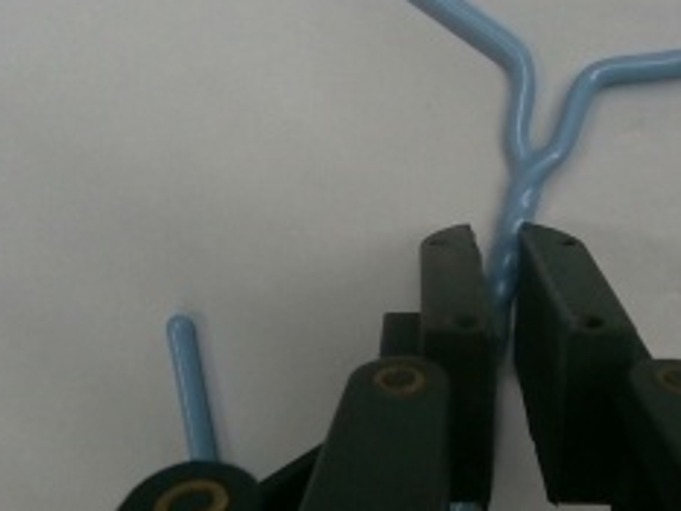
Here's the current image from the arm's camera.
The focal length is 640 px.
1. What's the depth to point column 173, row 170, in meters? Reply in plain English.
The depth of point column 173, row 170 is 0.124 meters.
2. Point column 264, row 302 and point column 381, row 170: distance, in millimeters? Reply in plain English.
In the real scene, point column 264, row 302 and point column 381, row 170 are separated by 32 millimeters, point to point.
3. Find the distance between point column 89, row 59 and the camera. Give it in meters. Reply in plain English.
Point column 89, row 59 appears at a camera distance of 0.129 meters.
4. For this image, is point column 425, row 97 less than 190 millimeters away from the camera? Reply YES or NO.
YES.
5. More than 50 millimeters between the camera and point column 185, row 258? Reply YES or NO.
YES.
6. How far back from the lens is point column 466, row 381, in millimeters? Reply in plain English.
The range from the camera to point column 466, row 381 is 73 millimeters.
